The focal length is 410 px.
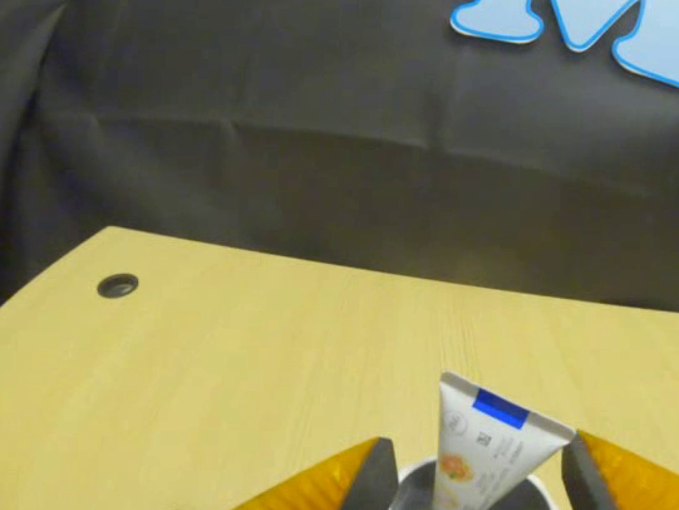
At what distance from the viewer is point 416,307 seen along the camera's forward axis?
49.0cm

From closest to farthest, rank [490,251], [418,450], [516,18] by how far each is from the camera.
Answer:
1. [418,450]
2. [516,18]
3. [490,251]

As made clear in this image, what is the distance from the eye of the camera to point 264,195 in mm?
600

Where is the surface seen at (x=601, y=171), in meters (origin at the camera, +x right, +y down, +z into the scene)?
(0.360, -0.143, 0.467)

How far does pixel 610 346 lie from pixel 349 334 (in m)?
0.333

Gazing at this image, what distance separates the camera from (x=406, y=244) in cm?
58.3

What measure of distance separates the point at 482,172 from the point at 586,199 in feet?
0.531

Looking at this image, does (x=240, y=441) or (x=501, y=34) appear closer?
(x=240, y=441)

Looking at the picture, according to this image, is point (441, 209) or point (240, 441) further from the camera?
point (441, 209)

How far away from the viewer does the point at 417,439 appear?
294 millimetres

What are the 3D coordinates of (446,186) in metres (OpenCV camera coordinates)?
(0.143, -0.108, 0.533)

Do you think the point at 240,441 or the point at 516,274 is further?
the point at 516,274

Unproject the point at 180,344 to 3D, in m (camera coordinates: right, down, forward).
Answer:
(-0.172, 0.098, 0.387)

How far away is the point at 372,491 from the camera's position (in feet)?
0.347

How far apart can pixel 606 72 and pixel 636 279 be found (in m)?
0.387

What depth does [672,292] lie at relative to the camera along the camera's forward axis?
0.511 m

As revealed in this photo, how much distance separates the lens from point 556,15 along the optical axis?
0.387 meters

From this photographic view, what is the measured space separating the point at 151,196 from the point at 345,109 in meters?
0.377

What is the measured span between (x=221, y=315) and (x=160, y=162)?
1.145ft

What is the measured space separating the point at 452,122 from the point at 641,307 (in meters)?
0.483

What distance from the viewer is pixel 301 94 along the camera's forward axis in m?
0.520

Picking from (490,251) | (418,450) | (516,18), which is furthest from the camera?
(490,251)

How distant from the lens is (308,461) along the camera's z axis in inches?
10.62
